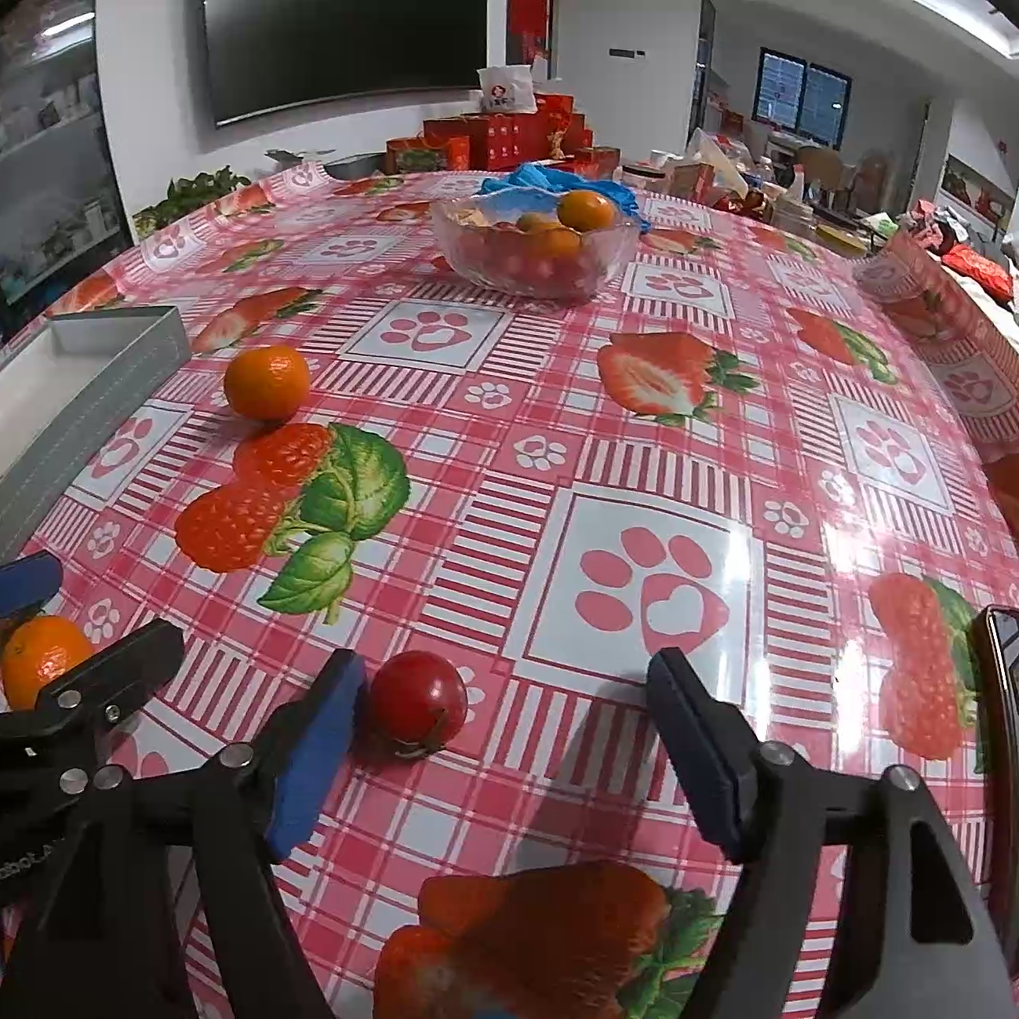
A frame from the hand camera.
The red cherry tomato at (419, 702) width (inches)? 0.9 inches
Find the depth of the red cherry tomato at (419, 702). (Unit: inches) 4.0 inches
